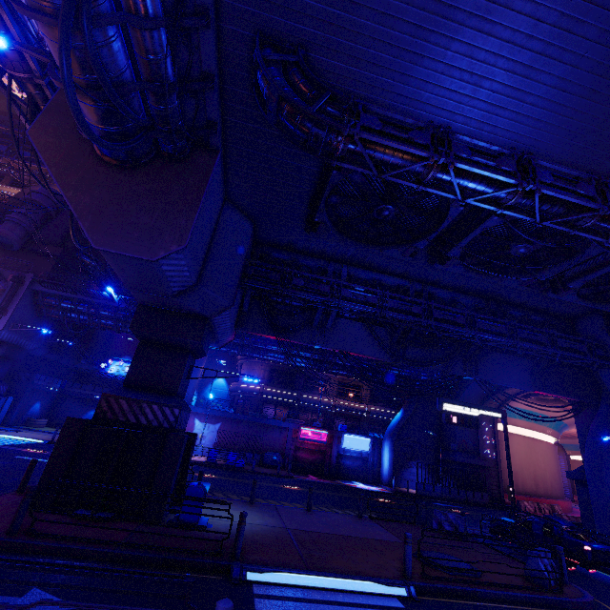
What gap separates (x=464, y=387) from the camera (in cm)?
3394

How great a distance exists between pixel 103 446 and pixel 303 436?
26844mm

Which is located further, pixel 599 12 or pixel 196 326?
pixel 196 326

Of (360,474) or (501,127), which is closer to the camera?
(501,127)

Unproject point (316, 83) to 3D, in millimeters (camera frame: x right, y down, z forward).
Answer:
(302, -5611, 7723)

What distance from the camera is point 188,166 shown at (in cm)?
1064

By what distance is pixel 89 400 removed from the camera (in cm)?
3719

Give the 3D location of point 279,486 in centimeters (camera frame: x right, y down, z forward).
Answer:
(-185, 1327, 2230)

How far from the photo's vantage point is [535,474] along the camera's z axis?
116ft

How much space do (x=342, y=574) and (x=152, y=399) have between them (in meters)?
8.59

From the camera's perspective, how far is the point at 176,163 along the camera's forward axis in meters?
10.6

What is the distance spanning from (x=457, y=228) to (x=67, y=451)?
16.8m

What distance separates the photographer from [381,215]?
11680 millimetres

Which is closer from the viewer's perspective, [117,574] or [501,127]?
[117,574]

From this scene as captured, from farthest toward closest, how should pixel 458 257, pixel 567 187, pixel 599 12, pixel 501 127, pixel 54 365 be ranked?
1. pixel 54 365
2. pixel 458 257
3. pixel 501 127
4. pixel 567 187
5. pixel 599 12

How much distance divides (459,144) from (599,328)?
1731cm

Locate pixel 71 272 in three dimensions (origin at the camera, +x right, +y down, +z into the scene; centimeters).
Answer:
(-2853, -403, 3734)

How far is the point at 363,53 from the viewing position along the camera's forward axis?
809 centimetres

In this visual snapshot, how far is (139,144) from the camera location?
32.0ft

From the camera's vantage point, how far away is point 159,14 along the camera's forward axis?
717 cm

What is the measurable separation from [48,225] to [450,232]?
42.2 metres

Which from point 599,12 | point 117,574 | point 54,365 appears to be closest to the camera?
point 117,574

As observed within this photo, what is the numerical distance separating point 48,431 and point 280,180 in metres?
35.1
